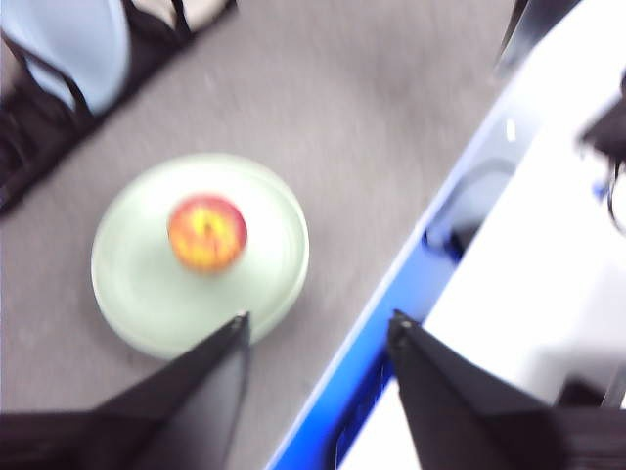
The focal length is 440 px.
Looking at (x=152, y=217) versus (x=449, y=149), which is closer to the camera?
(x=152, y=217)

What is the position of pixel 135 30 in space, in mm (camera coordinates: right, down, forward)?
(-223, -248, 541)

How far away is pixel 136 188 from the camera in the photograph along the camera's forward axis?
0.443 metres

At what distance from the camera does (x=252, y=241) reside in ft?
1.446

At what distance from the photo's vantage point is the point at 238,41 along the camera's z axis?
0.551 meters

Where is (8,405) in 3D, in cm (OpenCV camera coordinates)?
(-27.3, 14.9, 38.9)

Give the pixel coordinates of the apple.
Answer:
[206, 232]

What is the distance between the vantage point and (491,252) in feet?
1.416

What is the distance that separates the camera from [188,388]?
0.283ft

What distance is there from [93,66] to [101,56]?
19 millimetres

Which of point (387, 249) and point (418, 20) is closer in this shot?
point (387, 249)

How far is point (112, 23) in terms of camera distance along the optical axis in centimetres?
40.0

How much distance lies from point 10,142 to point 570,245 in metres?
0.577

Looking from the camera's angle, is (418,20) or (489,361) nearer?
(489,361)

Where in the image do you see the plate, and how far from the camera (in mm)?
(148, 295), 423 mm

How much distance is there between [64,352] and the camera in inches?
16.00

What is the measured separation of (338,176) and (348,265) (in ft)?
0.333

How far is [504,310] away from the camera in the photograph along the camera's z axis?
1.344 feet

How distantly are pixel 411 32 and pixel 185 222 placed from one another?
0.373 meters
